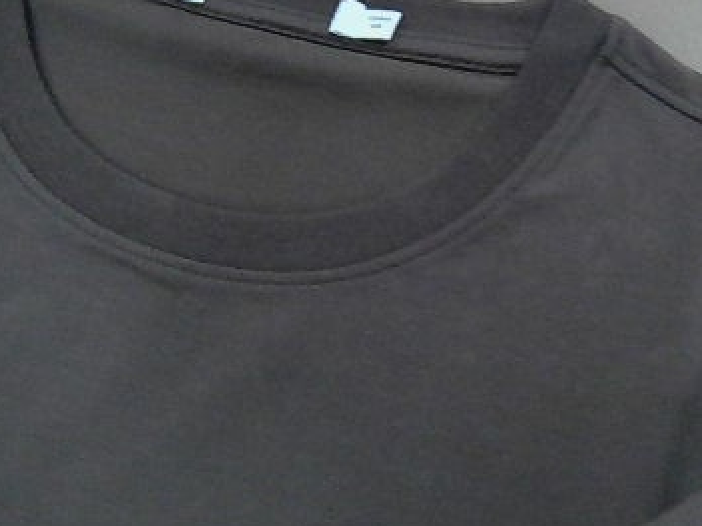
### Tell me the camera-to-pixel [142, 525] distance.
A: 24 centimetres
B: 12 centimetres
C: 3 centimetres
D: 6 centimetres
A

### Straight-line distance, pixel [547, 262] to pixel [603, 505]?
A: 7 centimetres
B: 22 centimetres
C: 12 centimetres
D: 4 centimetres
A

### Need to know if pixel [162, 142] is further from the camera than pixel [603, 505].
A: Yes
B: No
A

